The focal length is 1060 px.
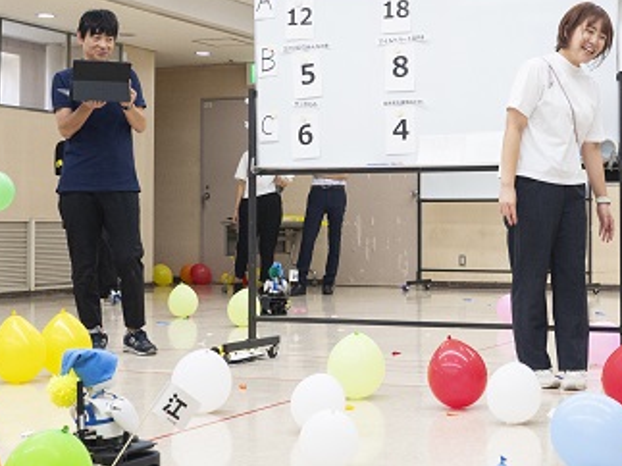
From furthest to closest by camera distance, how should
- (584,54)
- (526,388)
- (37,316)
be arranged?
1. (37,316)
2. (584,54)
3. (526,388)

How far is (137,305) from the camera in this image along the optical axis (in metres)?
5.31

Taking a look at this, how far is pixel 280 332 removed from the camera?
21.9 feet

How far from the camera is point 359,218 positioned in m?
12.5

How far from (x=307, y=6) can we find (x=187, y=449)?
8.53ft

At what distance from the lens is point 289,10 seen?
200 inches

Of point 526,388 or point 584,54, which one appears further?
point 584,54

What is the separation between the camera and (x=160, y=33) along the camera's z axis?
11442 millimetres

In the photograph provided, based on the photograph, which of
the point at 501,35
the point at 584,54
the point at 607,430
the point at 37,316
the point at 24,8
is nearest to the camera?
the point at 607,430

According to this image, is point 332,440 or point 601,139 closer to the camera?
point 332,440

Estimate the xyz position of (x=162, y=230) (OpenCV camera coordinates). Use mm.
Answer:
(-1883, -41, 14118)

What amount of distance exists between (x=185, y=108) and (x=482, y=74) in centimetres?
960

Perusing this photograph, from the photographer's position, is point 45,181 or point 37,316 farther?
point 45,181

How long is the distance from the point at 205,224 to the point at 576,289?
10.3 metres

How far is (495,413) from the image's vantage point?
329 cm

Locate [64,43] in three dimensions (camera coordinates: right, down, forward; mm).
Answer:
(-2531, -1979, 11478)

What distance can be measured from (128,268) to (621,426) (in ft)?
10.4

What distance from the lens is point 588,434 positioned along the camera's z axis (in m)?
2.46

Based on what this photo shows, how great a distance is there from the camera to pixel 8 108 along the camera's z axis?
35.2 feet

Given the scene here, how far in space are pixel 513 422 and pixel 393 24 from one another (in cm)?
219

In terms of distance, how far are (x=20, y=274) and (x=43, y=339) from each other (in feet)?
22.0

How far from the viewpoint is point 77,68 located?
4.82 metres

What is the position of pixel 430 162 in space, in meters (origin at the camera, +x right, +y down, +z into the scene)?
(0.54, -0.32, 4.74)
